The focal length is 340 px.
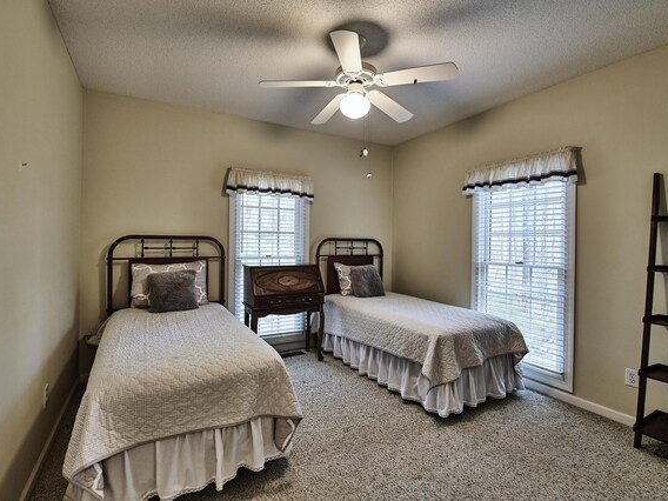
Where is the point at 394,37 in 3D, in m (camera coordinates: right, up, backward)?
(0.40, 1.42, -2.29)

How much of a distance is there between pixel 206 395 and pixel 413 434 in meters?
1.47

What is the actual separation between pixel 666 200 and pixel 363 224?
289 centimetres

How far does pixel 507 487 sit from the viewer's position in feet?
6.18

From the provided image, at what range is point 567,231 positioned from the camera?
2917mm

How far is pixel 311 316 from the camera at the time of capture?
4.03 meters

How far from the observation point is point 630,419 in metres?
2.54

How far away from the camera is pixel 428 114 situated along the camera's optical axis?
12.1 feet

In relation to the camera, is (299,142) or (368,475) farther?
(299,142)

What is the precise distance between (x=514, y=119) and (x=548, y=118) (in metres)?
0.32

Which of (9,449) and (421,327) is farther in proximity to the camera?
(421,327)

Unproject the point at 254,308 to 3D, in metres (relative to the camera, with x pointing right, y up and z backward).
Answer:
(-0.78, -0.57, -3.34)

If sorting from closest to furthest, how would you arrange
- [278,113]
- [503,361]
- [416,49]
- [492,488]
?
[492,488]
[416,49]
[503,361]
[278,113]

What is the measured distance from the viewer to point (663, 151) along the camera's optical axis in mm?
2413

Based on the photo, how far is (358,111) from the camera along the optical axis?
2205 mm

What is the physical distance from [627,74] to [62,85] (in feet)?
13.3

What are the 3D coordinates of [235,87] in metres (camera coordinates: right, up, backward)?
(-0.88, 1.45, -3.03)

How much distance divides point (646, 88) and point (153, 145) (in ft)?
13.3

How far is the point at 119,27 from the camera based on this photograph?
2.18 metres

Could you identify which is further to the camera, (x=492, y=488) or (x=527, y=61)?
(x=527, y=61)

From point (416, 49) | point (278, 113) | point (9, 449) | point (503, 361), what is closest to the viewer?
point (9, 449)

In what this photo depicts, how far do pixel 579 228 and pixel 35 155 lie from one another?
375 centimetres

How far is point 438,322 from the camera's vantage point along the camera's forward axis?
9.40ft
